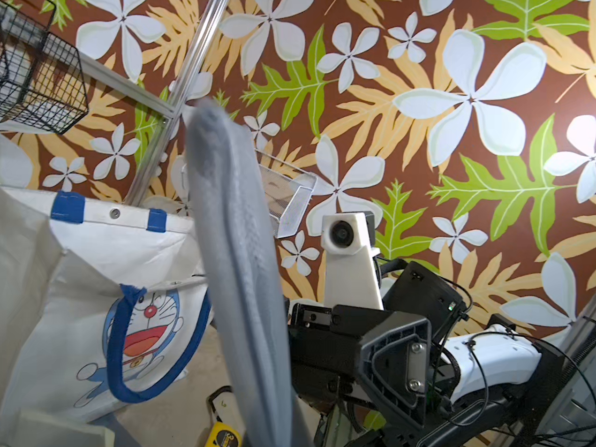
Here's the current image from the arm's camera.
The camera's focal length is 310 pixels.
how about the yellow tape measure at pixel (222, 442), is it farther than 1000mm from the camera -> no
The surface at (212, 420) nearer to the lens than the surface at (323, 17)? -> yes
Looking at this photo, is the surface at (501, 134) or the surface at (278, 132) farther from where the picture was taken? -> surface at (278, 132)
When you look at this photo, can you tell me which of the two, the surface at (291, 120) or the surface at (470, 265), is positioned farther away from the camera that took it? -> surface at (291, 120)
